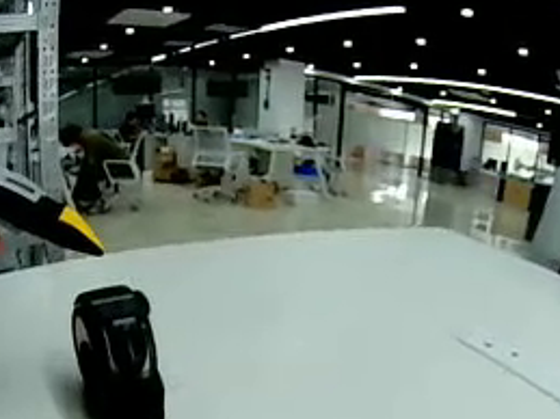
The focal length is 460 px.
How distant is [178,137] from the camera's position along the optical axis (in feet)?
16.29

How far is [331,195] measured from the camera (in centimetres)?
504.8

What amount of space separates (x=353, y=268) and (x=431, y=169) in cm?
503.7

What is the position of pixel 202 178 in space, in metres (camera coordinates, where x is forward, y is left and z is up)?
(4.733, 0.788, 0.339)

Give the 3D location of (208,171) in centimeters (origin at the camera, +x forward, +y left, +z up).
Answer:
(480.8, 73.1, 41.2)

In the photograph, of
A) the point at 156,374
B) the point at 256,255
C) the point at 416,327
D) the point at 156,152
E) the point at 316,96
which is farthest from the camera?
the point at 316,96

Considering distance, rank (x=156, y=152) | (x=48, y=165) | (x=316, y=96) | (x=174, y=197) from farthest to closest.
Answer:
1. (x=316, y=96)
2. (x=156, y=152)
3. (x=174, y=197)
4. (x=48, y=165)

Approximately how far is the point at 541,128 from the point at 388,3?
228.1 cm

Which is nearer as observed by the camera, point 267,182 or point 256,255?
point 256,255

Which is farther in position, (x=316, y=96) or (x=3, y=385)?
(x=316, y=96)

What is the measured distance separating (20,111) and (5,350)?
4.133 ft

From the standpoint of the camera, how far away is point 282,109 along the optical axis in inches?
218.59

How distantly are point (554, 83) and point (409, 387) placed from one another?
5.75m

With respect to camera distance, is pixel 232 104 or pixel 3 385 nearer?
pixel 3 385

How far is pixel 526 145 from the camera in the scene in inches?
195.47

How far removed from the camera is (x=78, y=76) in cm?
511.2

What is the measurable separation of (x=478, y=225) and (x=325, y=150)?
1.87 metres

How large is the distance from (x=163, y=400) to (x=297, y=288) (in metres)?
0.30

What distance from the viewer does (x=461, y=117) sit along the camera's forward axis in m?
5.38

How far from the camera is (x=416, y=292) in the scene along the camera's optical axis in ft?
1.99

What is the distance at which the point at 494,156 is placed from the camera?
17.207 feet

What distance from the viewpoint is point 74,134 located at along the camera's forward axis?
3689 millimetres

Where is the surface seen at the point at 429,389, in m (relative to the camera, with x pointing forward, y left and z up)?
(0.360, -0.133, -0.147)
